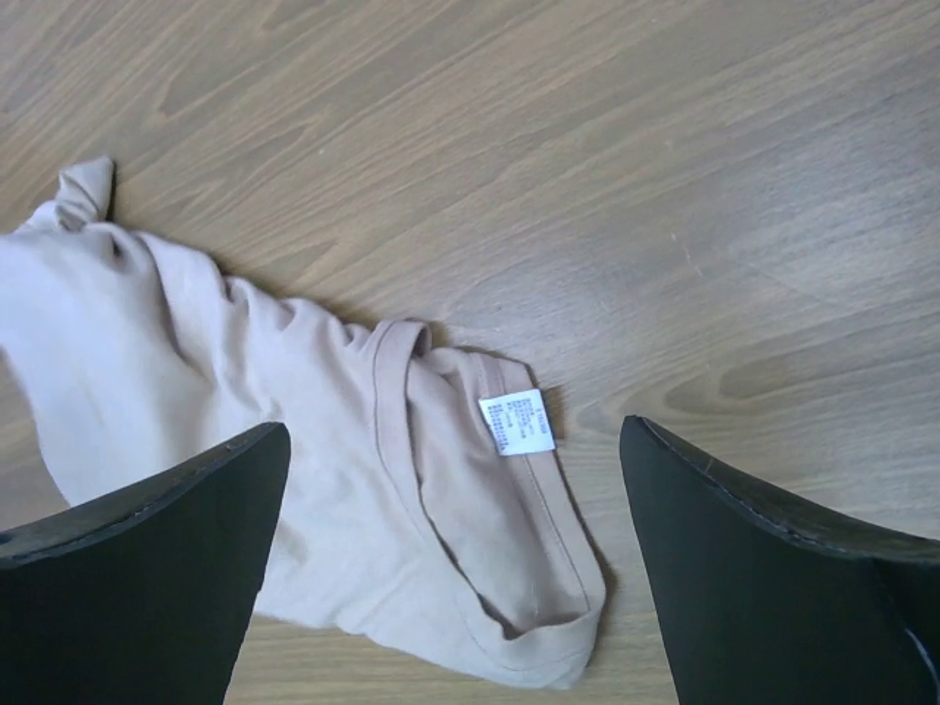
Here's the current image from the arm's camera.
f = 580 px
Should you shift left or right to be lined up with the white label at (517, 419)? Right.
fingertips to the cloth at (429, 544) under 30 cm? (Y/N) Y.
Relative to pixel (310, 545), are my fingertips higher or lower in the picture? The fingertips are higher in the picture.
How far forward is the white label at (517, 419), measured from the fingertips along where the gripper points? Around 3.1 in forward.
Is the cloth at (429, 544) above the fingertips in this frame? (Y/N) N.
